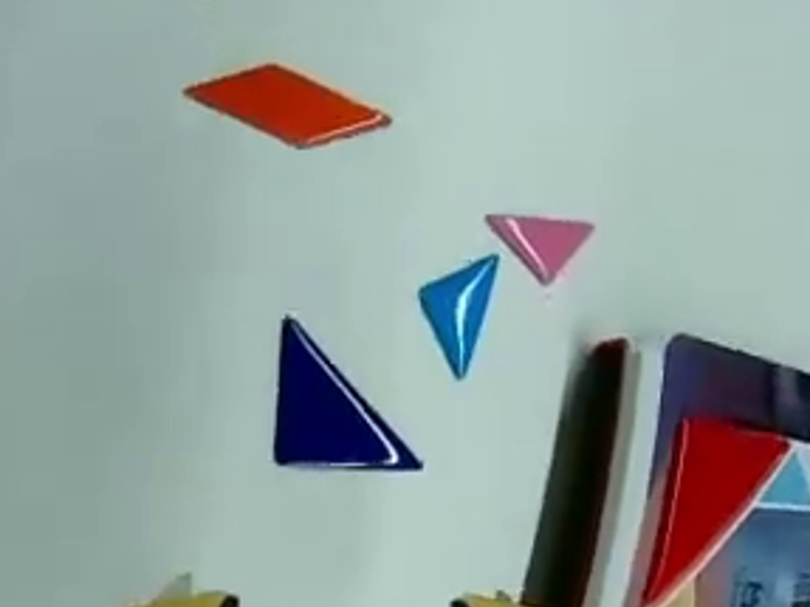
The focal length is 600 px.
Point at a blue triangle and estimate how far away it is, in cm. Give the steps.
Pixel: (325, 430)
Edges: (276, 460), (355, 391)
Apparent span = √((355 − 276)² + (460 − 391)²) = 105 px
Physical span ≈ 3.0 cm
Distance from the camera = focal length × physical span / apparent span = 600 × 3.0 / 105 = 17.1 cm
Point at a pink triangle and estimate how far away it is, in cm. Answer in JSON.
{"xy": [540, 241], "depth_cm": 18.5}
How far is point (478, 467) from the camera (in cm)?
17.4
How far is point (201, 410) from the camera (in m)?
0.165
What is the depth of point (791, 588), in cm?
16.3
